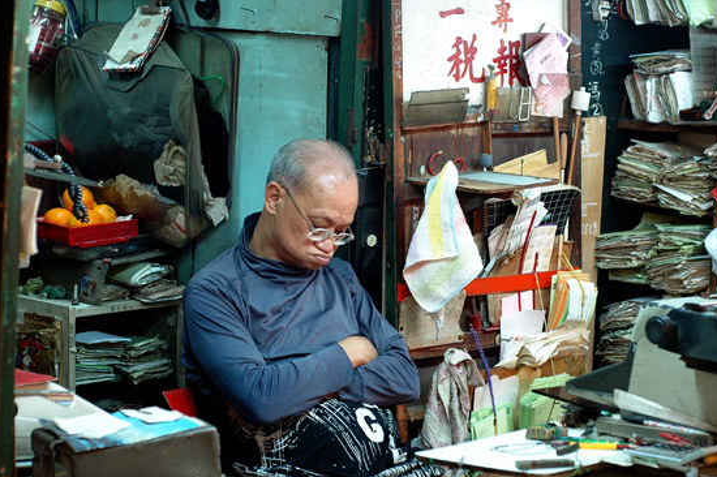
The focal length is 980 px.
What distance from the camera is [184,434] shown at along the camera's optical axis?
6.96 ft

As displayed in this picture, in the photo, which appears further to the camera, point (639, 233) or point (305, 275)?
point (639, 233)

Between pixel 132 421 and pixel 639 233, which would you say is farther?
pixel 639 233

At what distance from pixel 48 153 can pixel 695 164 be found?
142 inches

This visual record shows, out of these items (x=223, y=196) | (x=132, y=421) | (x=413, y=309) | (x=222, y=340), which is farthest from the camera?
(x=223, y=196)

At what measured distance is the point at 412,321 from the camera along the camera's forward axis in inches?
169

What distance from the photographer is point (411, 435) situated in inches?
178

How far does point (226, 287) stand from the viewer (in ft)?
11.0

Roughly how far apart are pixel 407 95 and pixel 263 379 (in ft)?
5.33

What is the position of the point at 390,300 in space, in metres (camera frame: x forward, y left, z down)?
(4.25, -0.14, 0.27)

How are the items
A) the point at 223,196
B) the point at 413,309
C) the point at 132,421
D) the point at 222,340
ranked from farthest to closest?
the point at 223,196 → the point at 413,309 → the point at 222,340 → the point at 132,421

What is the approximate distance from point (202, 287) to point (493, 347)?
175 centimetres

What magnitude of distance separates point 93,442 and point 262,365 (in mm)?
1174

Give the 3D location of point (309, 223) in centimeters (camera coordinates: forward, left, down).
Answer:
(342, 17, -5)

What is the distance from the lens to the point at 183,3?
5.41 metres

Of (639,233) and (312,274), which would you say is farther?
(639,233)

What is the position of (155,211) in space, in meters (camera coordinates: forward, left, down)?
(5.24, 1.09, -0.14)

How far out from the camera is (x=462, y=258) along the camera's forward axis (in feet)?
13.3

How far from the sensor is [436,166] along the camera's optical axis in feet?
14.2

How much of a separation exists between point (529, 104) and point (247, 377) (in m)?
2.15

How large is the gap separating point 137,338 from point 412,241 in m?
1.88

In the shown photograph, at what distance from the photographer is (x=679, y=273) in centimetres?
511

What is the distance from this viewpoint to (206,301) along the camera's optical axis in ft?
10.7
